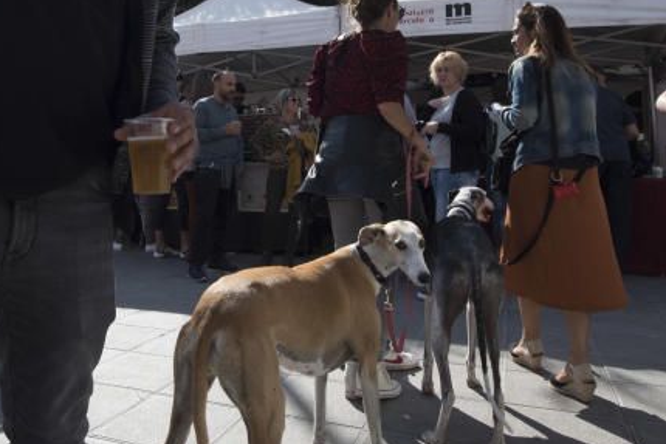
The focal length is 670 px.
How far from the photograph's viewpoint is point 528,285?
3.65 m

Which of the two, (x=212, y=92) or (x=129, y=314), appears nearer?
(x=129, y=314)

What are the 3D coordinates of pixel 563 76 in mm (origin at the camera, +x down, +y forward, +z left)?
(-745, 3422, -1135)

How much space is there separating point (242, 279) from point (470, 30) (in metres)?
4.90

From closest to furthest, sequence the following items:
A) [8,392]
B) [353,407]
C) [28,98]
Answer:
[28,98] < [8,392] < [353,407]

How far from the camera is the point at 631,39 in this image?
8.39 m

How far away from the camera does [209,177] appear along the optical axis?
642 cm

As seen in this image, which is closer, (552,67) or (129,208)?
(129,208)

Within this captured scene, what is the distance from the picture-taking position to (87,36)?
46.8 inches

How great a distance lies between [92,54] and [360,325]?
5.67 ft

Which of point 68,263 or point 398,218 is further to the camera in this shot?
point 398,218

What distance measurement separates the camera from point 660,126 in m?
10.6

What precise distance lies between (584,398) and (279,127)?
4495 millimetres

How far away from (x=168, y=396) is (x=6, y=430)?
2125 millimetres

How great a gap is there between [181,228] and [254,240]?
87cm

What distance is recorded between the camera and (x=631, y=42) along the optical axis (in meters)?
8.10

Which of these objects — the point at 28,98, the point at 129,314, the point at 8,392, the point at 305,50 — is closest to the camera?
the point at 28,98

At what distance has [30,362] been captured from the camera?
4.22 ft

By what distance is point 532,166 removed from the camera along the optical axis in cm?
358

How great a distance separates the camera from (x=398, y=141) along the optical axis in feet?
11.6

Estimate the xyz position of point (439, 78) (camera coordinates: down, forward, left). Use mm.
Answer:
(-1198, 5492, -853)

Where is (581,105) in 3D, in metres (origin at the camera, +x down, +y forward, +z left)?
(-0.60, 3.44, -1.22)

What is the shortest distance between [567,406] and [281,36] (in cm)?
502
